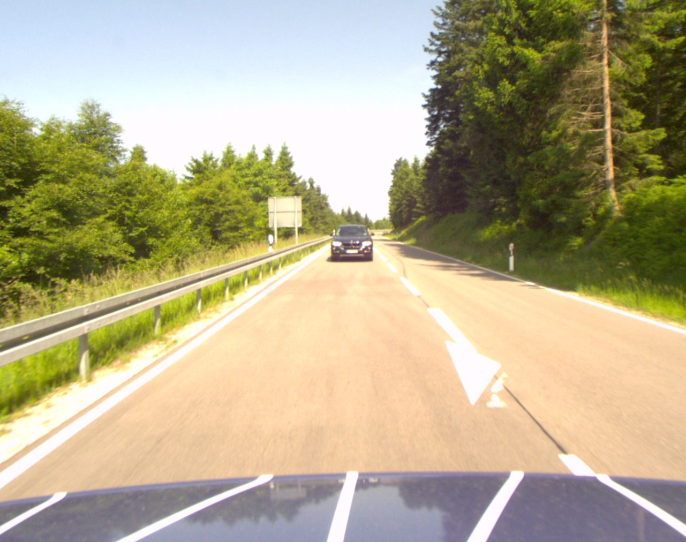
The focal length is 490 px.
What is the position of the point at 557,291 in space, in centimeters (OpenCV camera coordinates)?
(599, 54, 1353)

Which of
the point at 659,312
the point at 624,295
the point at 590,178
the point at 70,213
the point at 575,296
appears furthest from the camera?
the point at 590,178

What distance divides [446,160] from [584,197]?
105ft

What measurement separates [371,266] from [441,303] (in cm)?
1065

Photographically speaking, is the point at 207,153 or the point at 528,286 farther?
the point at 207,153

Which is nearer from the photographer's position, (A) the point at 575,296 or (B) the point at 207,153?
(A) the point at 575,296

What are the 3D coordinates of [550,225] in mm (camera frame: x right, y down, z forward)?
(8902, -1947, 20542)

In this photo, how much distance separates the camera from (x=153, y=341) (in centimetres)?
735

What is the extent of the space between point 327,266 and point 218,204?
53.6 feet

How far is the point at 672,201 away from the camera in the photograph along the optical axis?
1502cm

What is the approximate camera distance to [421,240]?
52.7m

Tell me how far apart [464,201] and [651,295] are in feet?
124

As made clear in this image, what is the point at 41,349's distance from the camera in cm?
485

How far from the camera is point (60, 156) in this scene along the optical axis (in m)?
14.2

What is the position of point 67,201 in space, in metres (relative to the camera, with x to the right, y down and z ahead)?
(-7.38, -1.91, 13.13)

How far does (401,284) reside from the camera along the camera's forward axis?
47.8 ft

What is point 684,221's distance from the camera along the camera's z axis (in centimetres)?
1309

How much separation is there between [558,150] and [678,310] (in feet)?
38.4

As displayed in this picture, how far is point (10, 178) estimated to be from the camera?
545 inches

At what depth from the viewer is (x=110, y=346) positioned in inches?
256

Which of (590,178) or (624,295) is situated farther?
(590,178)

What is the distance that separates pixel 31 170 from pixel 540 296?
14.5 meters

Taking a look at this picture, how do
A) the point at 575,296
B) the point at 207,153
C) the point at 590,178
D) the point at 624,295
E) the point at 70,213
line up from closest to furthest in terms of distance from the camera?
1. the point at 624,295
2. the point at 575,296
3. the point at 70,213
4. the point at 590,178
5. the point at 207,153
